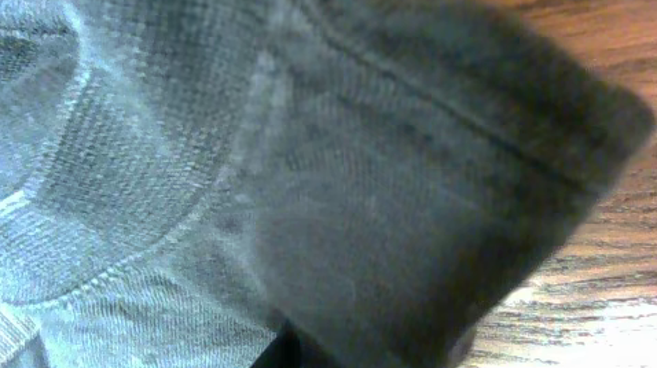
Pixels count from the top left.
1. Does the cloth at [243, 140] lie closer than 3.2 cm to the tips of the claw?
No
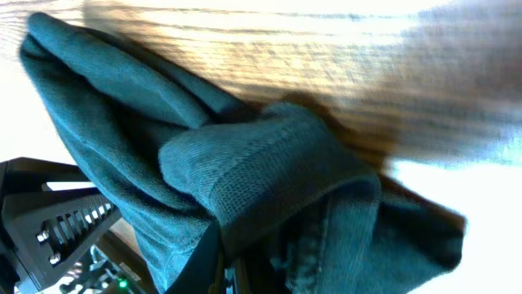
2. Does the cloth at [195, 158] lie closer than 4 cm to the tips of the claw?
Yes
